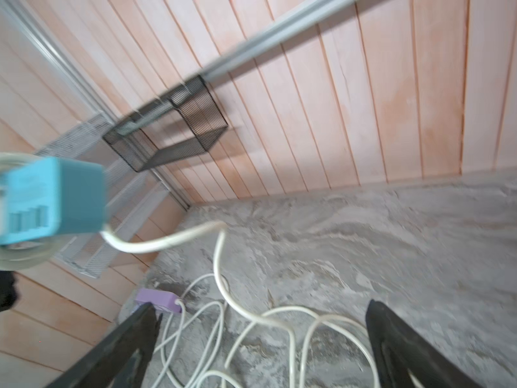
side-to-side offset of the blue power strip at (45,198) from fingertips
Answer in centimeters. It comes to 14.0 cm left.
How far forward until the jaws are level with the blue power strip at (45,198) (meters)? 0.057 m more.
